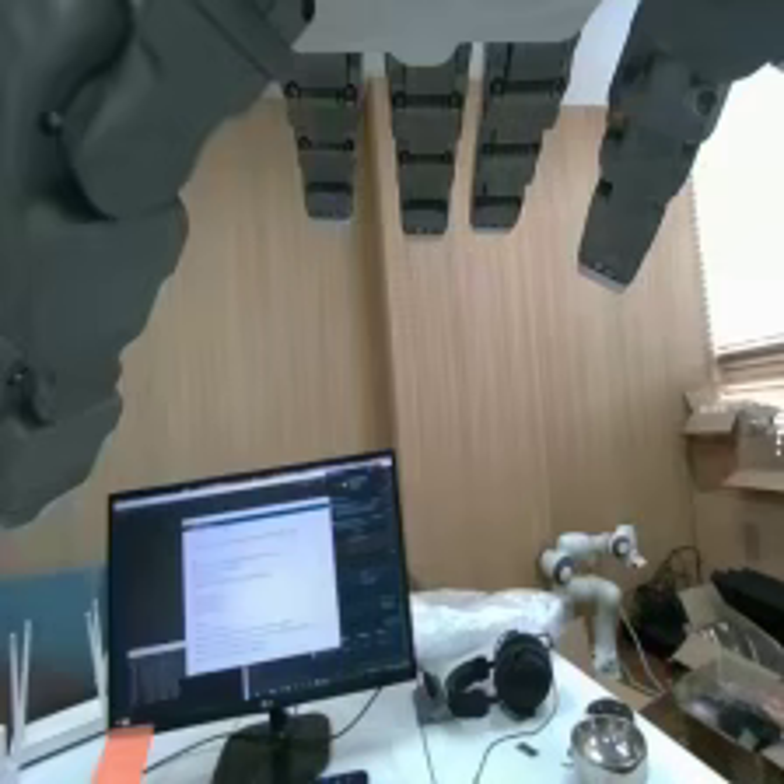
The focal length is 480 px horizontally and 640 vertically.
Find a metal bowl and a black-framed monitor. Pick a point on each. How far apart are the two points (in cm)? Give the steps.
Metal bowl: at (607, 750), depth ≈ 72.0 cm
Black-framed monitor: at (267, 593), depth ≈ 88.2 cm
Offset in the image plane ≈ 57.2 cm
Depth offset = 88.2 - 72.0 = 16.2 cm
Distance = sqrt(offset in the image plane^2 + depth offset^2) = sqrt(57.2^2 + 16.2^2) = 59.4 cm
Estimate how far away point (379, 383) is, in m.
2.715
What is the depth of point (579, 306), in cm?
299.5
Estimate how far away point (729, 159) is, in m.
3.019
